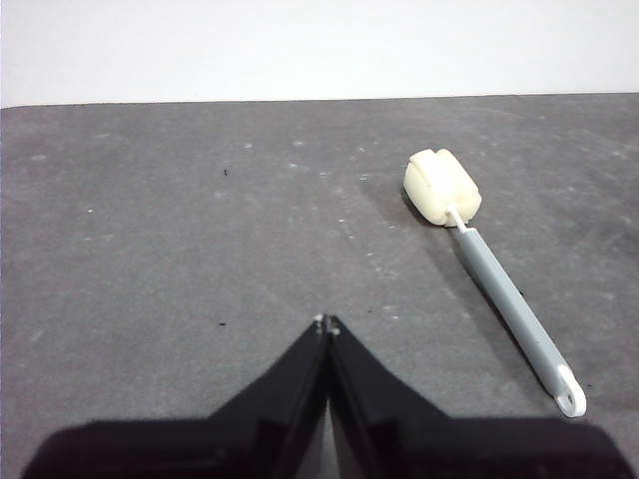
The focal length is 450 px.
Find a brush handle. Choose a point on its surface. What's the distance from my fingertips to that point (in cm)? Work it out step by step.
Where the fingertips would meet: at (326, 331), depth ≈ 13.3 cm
Brush handle: at (544, 356), depth ≈ 26.3 cm
Forward = object depth − fingertip depth = 26.3 − 13.3 = 13.0 cm
Right of the fingertips ≈ 12.6 cm
Down from the fingertips ≈ 4.0 cm
Total distance = √(forward² + right² + down²) = √(13.0² + 12.6² + 4.0²) = 18.5 cm
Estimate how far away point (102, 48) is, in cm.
65.9
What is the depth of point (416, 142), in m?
0.605
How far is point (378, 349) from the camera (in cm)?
28.5
